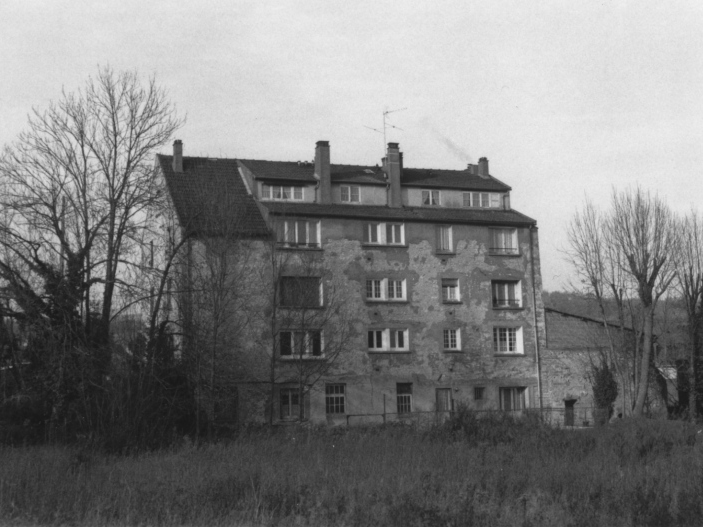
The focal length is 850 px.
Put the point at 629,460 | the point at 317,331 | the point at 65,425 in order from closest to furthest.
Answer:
the point at 629,460, the point at 65,425, the point at 317,331

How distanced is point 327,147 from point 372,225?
4.89 m

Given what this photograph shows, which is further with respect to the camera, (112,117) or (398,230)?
(398,230)

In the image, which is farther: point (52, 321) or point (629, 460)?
point (52, 321)

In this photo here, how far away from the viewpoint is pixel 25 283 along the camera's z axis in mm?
30821

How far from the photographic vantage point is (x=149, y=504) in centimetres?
1631

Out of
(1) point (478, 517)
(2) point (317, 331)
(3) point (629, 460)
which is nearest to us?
(1) point (478, 517)

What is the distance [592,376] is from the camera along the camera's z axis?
152 feet

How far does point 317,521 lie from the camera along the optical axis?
1555 cm

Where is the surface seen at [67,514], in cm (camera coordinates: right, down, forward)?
(-527, 465, 1576)

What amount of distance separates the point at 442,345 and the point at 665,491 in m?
27.1

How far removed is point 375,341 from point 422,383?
3.27 meters

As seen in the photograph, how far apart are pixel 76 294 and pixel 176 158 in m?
15.2

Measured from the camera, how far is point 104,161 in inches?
1325

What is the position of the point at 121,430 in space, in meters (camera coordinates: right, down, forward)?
(-7.63, 5.54, 28.22)

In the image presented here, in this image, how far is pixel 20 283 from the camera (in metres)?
31.0

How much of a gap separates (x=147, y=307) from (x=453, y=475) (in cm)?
1733

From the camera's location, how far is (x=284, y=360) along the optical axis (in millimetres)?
41719

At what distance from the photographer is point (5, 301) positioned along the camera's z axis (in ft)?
99.9

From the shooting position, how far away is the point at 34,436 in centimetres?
3059

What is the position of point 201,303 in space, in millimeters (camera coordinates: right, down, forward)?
(-6471, 1725, 36718)

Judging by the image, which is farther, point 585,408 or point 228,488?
point 585,408

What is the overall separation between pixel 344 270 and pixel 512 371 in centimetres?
1075
